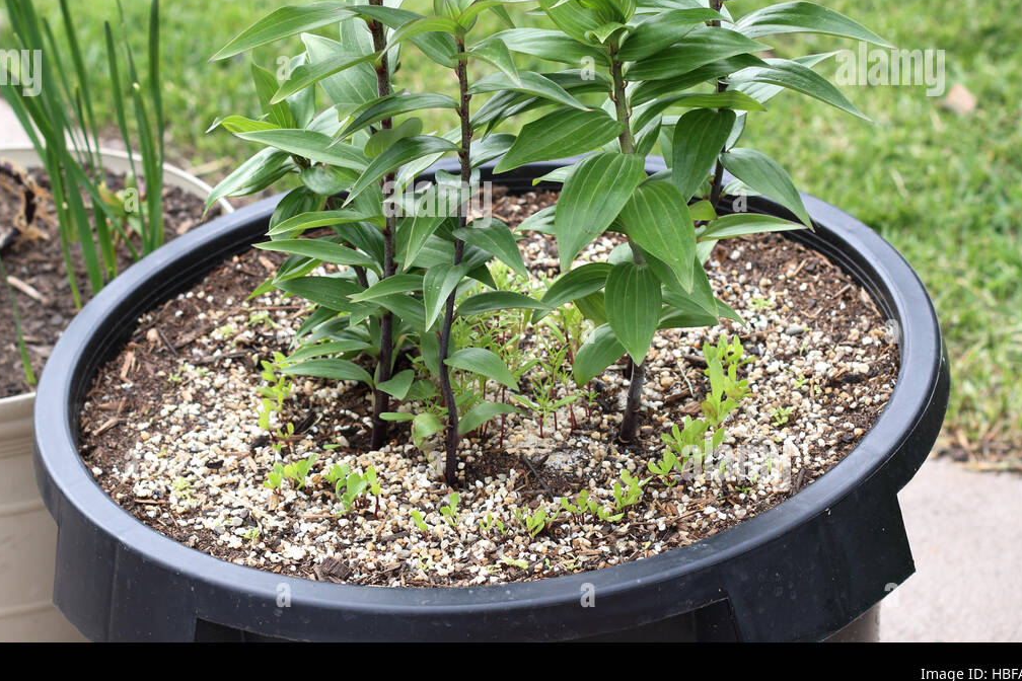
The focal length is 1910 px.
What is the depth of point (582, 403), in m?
1.215
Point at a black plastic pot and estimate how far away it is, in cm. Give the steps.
Pixel: (629, 600)
Edges: (49, 508), (898, 508)
Apparent size = 898 − 49 = 849 px
True size ≈ 45.1 cm
Depth = focal length × true size ÷ apparent size = 1910 × 45.1 ÷ 849 = 101.5 cm
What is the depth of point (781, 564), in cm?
99.9
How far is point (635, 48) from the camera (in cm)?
99.5
